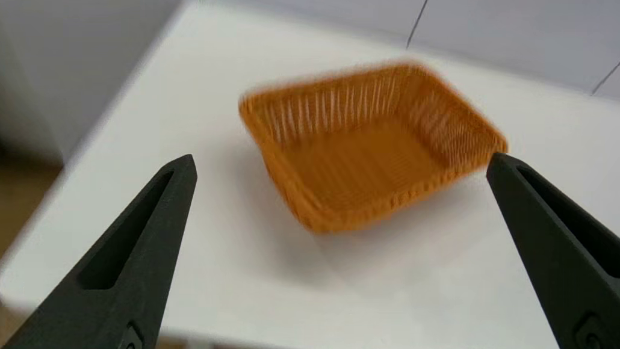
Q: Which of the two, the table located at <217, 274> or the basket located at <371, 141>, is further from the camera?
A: the basket
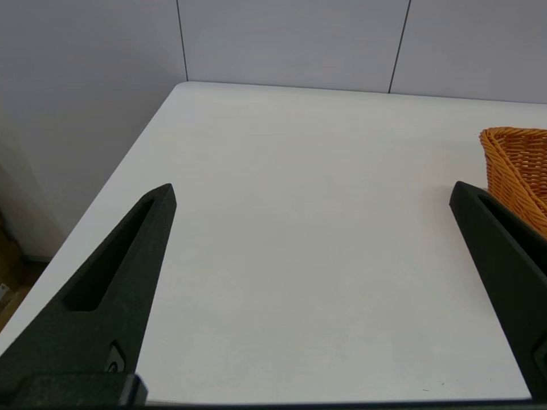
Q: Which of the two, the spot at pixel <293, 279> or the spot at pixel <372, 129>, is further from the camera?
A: the spot at pixel <372, 129>
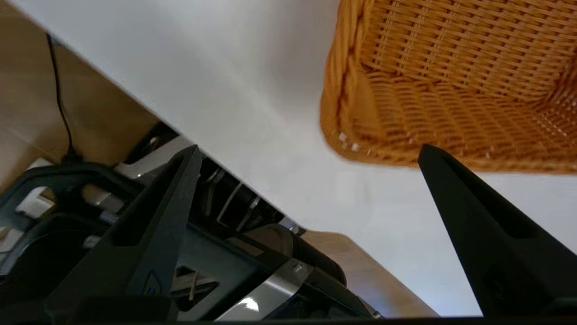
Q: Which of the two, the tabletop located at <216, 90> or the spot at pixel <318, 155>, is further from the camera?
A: the spot at pixel <318, 155>
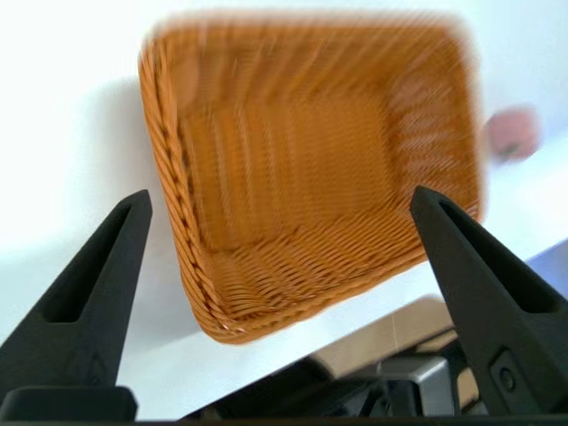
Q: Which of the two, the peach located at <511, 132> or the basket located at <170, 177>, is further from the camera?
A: the peach
